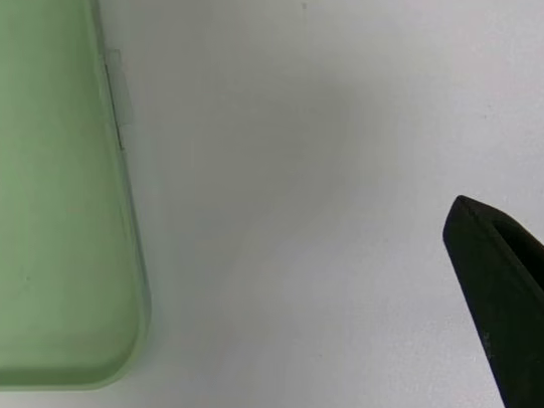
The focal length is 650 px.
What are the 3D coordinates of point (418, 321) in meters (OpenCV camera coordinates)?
(0.052, 0.043, 0.252)

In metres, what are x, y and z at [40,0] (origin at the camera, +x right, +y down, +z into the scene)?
(-0.096, -0.085, 0.264)

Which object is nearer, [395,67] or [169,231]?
[395,67]

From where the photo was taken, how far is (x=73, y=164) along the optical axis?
0.27 meters

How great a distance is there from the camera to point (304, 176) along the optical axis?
0.835 ft

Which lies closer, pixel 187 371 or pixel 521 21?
pixel 521 21

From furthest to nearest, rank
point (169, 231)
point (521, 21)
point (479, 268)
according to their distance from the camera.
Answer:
1. point (169, 231)
2. point (521, 21)
3. point (479, 268)

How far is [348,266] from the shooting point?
0.26 meters

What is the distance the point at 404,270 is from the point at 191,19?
0.12 m

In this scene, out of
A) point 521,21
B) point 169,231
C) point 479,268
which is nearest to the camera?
point 479,268

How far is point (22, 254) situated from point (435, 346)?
0.17m

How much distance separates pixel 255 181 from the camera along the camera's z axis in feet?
0.85

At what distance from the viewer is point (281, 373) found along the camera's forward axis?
0.868 feet

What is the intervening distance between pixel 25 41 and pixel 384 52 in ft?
0.48

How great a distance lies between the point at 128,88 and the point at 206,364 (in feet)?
0.39

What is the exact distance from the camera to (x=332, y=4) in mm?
246

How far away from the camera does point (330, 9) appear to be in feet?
0.81

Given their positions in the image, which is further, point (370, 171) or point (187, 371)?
point (187, 371)

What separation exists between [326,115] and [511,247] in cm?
14.7

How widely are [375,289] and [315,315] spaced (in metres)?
0.03

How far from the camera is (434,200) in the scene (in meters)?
0.25

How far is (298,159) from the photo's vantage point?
25.4 cm

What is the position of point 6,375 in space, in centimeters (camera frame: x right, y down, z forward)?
(-12.6, 8.2, 29.0)
